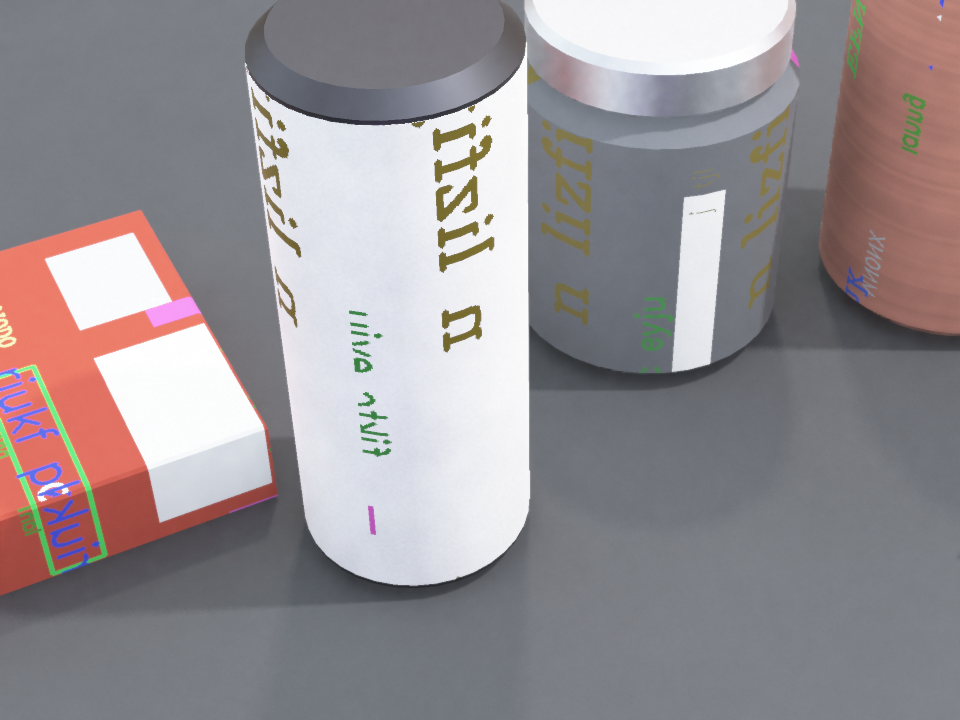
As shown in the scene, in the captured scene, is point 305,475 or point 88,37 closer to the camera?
point 305,475

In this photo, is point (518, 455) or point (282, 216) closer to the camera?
point (282, 216)

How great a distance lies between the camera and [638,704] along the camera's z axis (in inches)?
14.52

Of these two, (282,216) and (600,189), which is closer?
(282,216)

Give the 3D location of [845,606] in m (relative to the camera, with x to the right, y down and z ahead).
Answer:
(0.082, 0.055, 0.388)

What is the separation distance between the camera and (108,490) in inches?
15.36

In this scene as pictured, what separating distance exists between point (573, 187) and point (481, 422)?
2.91 inches

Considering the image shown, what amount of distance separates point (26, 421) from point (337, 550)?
0.080m

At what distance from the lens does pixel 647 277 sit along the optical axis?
41.7 centimetres

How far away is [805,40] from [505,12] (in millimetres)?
264

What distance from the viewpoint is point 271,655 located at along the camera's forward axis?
15.00 inches

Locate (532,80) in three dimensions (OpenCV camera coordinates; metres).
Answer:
(0.012, -0.066, 0.409)

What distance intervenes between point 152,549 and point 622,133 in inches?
5.76

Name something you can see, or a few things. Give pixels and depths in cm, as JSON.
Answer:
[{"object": "can", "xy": [400, 274], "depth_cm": 32.8}]

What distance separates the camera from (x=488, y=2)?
0.327 metres

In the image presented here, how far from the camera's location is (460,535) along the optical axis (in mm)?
381

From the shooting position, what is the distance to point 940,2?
1.278ft

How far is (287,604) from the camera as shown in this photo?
0.392 metres
